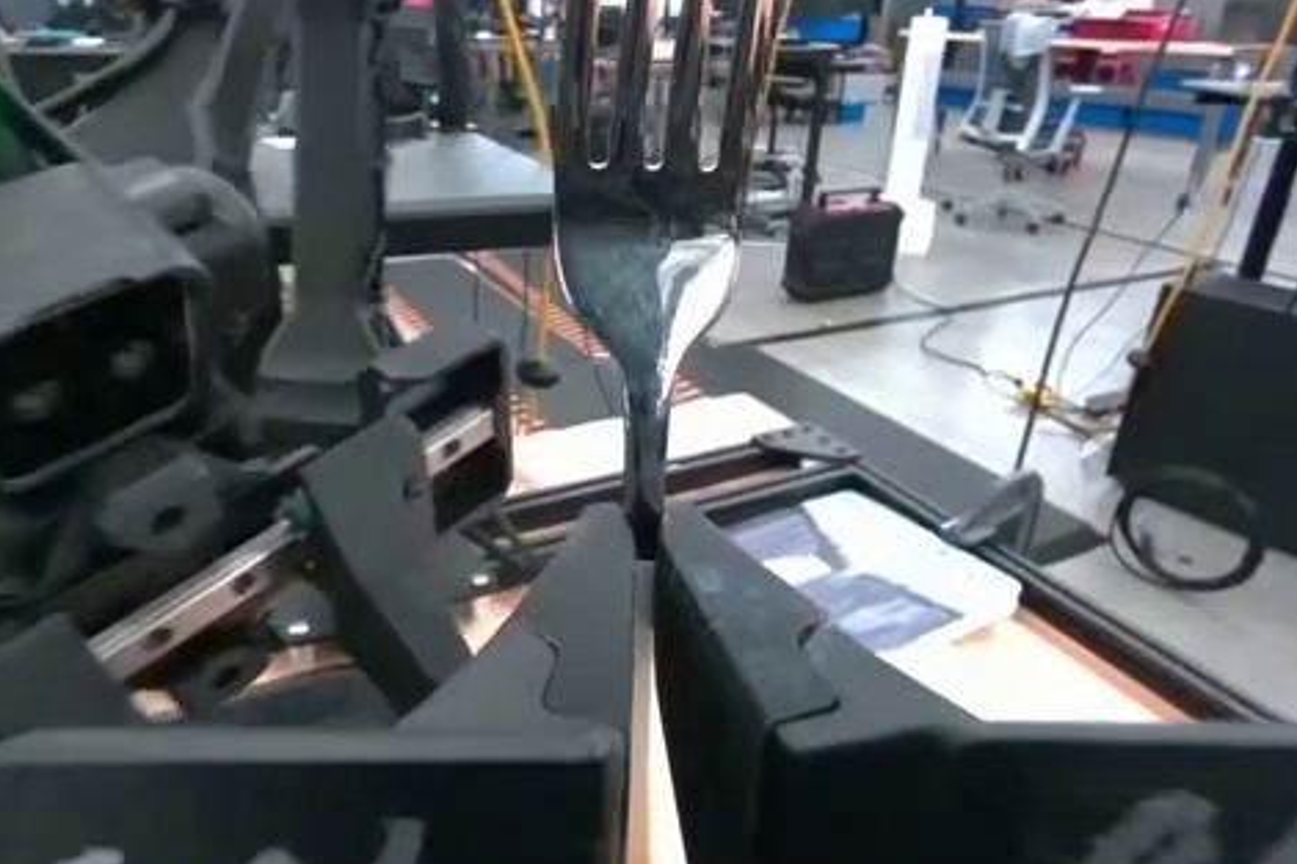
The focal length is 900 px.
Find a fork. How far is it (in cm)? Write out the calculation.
Pixel: (649, 213)
Endpoints: (555, 199), (738, 225)
Size in the image = √((738 − 555)² + (225 − 199)²) = 185 px
True size ≈ 2.0 cm
Depth = focal length × true size / size in the image = 900 × 2.0 / 185 = 9.7 cm
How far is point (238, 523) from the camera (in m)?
0.19
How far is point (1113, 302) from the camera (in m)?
3.70
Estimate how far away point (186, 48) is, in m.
0.29
